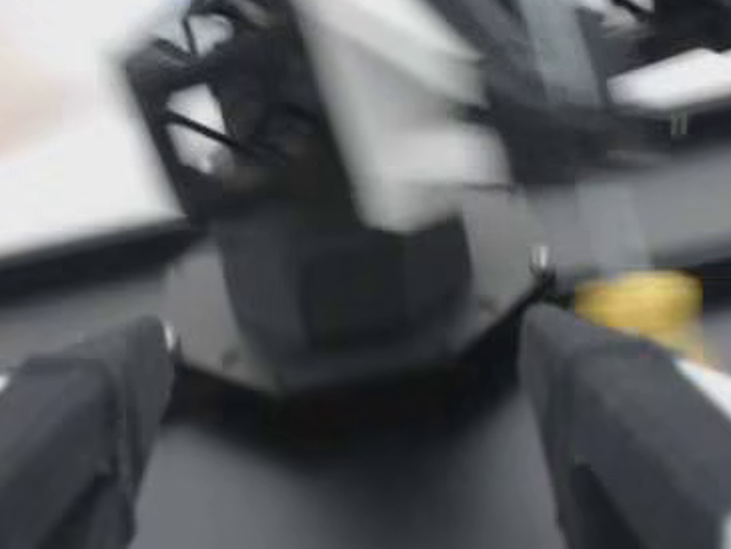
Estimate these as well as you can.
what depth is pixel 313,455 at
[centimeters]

59.0 cm

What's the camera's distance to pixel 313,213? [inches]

23.6 in

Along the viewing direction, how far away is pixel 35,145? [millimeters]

842 mm

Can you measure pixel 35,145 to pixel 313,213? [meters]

0.317 m

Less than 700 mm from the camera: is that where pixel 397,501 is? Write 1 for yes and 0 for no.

1

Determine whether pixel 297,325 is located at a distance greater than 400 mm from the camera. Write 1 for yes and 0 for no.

1

